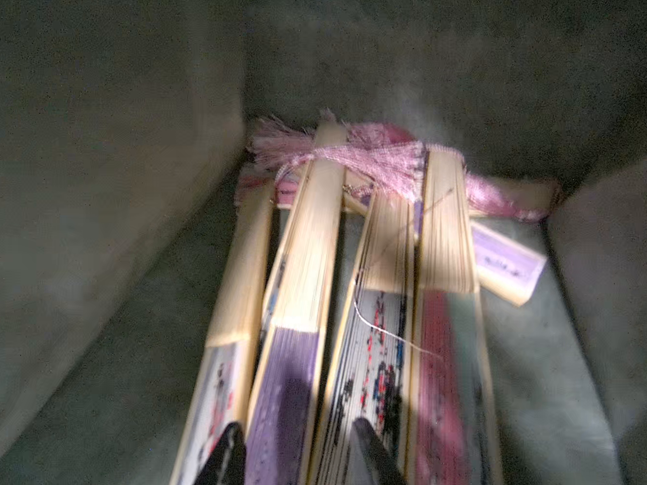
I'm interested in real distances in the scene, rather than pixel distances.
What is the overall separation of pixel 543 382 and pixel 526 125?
13.1 centimetres

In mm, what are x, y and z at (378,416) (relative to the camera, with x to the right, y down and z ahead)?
(21, 64, 132)

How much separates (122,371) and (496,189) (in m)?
0.221

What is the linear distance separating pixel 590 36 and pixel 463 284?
126 mm

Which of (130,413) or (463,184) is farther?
(463,184)

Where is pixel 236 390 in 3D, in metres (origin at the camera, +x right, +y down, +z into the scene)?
(-0.035, 0.055, 0.127)

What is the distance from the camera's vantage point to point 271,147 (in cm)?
20.8

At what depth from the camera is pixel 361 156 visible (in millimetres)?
200

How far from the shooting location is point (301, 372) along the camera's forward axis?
13.5cm

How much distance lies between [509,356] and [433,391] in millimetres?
48

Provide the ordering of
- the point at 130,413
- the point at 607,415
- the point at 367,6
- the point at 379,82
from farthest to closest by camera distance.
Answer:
the point at 379,82 > the point at 367,6 > the point at 607,415 > the point at 130,413

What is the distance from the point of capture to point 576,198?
0.634 ft

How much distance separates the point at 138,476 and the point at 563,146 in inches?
10.40

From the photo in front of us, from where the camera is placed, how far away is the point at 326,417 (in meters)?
0.130

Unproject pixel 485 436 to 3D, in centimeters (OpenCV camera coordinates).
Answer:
(6.1, 6.9, 13.2)

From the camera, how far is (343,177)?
19.5 centimetres

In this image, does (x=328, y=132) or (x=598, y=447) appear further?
(x=328, y=132)

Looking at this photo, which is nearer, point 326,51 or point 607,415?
point 607,415

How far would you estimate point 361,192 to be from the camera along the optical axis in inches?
7.68

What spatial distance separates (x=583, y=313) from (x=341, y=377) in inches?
4.78

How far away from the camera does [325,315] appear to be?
0.150 m

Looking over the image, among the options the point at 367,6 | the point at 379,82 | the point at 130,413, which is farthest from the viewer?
the point at 379,82

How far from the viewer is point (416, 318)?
6.17 inches
